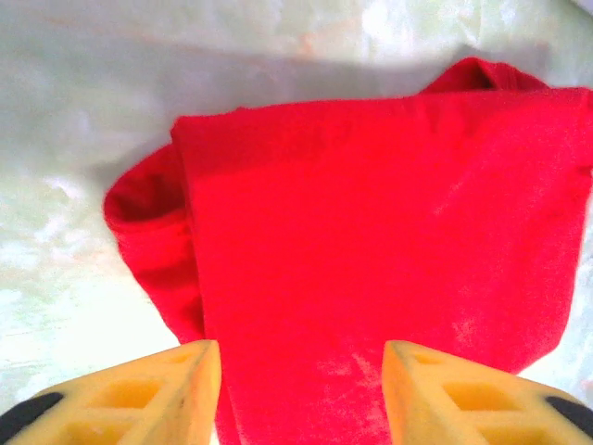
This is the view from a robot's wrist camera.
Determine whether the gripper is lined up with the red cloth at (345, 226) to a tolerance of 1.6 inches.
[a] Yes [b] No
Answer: [a] Yes
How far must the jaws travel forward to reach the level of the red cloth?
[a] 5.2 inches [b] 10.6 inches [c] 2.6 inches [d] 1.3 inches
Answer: [c] 2.6 inches
